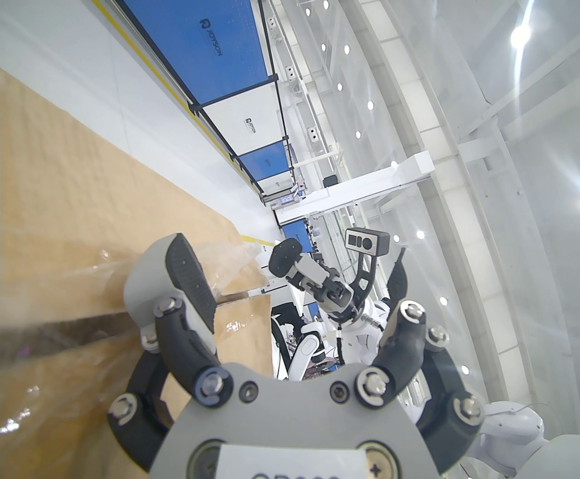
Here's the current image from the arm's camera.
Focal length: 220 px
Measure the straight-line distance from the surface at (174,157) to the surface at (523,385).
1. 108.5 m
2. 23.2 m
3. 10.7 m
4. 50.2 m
3.
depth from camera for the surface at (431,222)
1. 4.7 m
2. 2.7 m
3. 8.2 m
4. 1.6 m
3.
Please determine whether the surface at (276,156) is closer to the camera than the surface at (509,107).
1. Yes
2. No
1.
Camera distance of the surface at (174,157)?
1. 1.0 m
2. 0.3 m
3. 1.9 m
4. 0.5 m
3.
